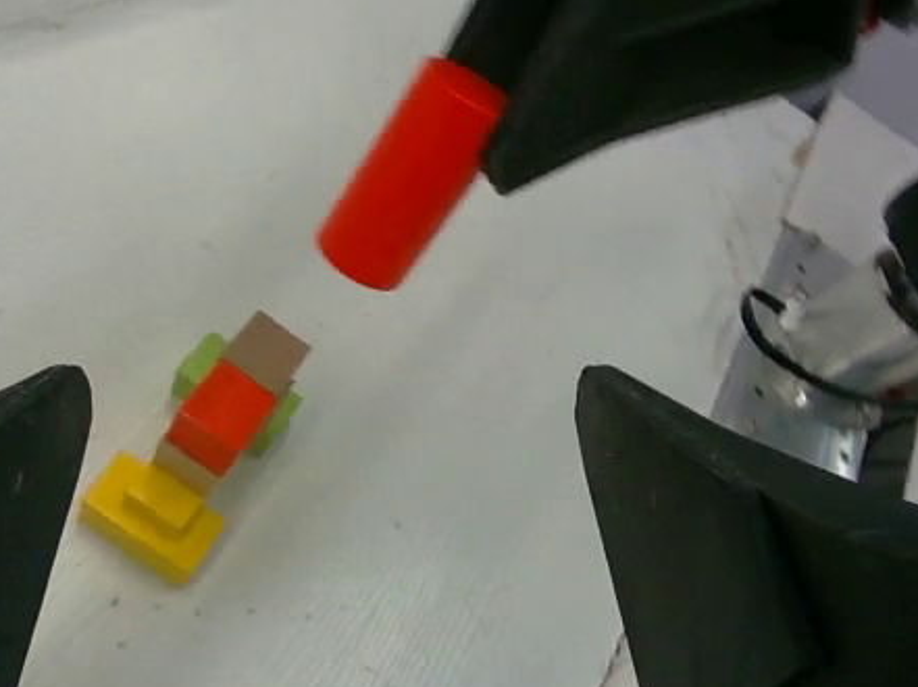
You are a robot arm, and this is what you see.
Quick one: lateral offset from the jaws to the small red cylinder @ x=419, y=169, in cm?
2.1 to the right

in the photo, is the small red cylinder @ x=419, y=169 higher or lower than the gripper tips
Higher.

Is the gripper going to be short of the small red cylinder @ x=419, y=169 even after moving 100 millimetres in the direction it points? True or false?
False.

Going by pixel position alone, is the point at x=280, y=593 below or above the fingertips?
Below.

